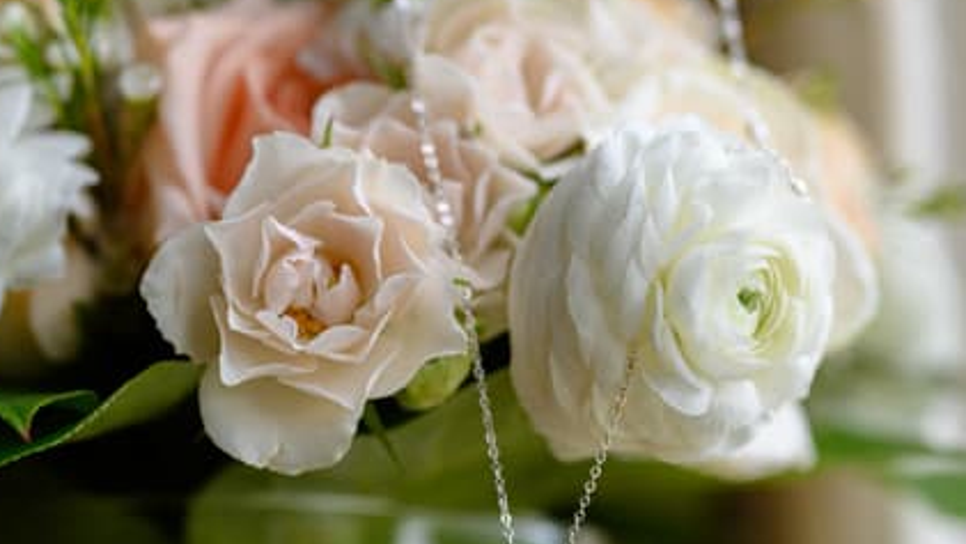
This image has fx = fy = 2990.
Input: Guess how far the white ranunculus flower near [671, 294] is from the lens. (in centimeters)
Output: 43.3 centimeters
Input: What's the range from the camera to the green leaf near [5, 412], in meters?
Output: 0.443 meters
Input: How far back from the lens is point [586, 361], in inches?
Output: 17.3 inches
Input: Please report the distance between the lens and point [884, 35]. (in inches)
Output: 25.0 inches
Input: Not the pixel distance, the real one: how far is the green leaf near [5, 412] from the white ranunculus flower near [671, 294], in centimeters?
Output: 9.9 centimeters
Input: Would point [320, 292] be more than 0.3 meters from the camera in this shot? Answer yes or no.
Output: yes
